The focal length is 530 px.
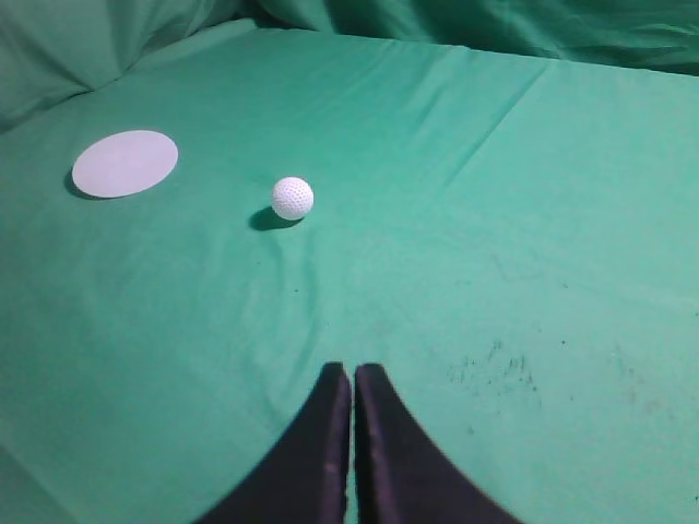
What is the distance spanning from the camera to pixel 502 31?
0.746 metres

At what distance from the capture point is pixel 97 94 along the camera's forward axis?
842 millimetres

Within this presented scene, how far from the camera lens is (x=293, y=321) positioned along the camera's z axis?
0.427m

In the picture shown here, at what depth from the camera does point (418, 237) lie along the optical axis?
47.8cm

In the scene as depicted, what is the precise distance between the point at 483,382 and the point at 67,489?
28.0cm

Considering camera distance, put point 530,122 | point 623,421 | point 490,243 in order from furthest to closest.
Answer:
point 530,122 > point 490,243 > point 623,421

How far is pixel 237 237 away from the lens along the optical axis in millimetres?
520

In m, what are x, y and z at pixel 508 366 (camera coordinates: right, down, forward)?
(0.107, 0.084, 0.367)

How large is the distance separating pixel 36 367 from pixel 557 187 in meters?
0.474

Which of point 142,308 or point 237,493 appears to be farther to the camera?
point 142,308

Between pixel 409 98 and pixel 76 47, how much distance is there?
1.639ft

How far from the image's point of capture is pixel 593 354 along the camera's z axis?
1.193 ft

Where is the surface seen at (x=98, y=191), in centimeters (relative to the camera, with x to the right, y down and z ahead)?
(-28.8, -5.8, 61.4)

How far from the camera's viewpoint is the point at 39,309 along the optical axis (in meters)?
0.487

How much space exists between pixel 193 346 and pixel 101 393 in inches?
2.87

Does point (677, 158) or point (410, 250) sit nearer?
point (410, 250)

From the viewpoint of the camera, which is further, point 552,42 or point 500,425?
point 552,42

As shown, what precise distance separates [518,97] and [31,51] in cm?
66.3

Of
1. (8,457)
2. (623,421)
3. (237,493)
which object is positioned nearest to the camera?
(237,493)

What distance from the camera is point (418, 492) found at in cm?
7.0

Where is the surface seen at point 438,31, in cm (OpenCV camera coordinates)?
(12.9, -31.6, 80.3)

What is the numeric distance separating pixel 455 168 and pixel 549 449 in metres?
0.300

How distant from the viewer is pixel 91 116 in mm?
785
